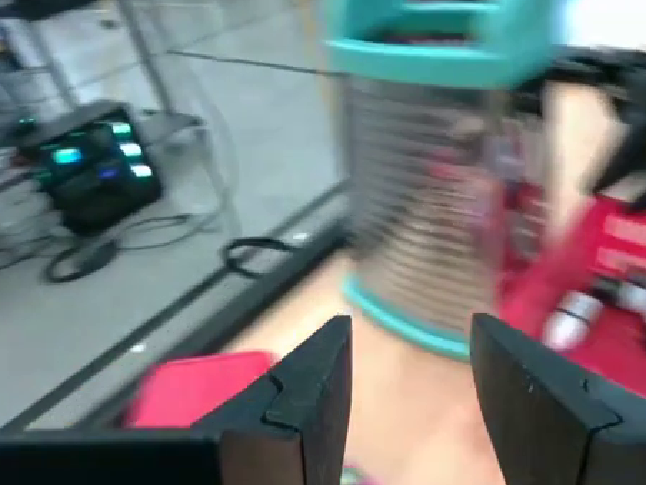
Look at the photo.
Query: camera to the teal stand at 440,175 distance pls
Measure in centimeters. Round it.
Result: 24 centimeters.
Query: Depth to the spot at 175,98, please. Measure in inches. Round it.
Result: 137 inches.
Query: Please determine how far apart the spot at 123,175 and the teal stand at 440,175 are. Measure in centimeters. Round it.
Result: 242 centimeters.
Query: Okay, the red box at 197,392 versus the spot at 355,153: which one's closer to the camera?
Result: The red box at 197,392.
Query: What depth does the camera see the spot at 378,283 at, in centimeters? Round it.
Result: 33 centimeters.
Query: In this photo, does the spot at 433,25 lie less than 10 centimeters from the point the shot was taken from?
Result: No.
